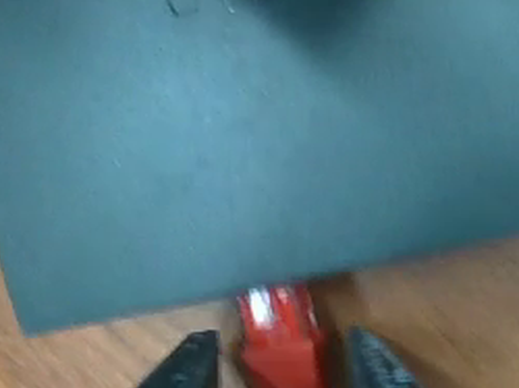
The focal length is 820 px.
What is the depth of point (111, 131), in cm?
13.0
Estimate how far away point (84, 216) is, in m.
0.135
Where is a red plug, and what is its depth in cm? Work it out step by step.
Location: (285, 343)
Edges: (246, 375), (325, 371)
Size in pixels = sqrt((325 - 246)**2 + (375 - 371)**2) = 79 px
Actual size ~ 1.4 cm
Depth = focal length * actual size / size in pixels = 820 * 1.4 / 79 = 14.5 cm
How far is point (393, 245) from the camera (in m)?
0.120
